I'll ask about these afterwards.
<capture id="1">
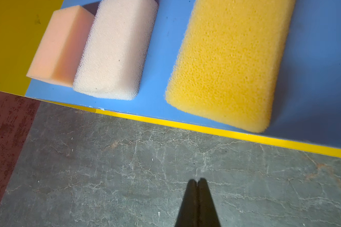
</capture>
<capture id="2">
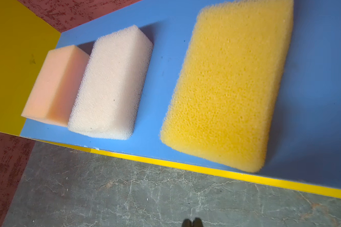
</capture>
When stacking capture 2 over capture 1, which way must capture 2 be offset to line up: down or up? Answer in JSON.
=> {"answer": "up"}
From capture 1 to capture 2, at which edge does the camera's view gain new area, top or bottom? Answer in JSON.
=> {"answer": "top"}
